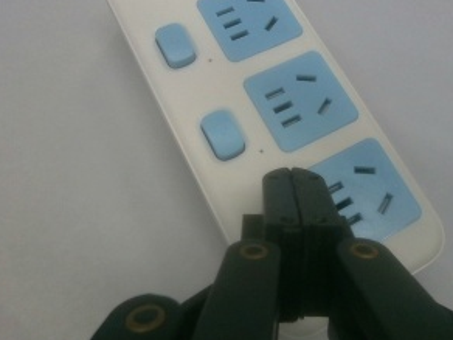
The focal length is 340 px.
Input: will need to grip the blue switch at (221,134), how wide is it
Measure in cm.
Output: 1.3
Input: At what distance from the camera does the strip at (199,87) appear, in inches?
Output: 5.0
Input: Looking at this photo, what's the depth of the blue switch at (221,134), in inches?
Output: 4.7
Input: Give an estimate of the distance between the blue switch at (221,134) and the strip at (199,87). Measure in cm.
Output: 2.1
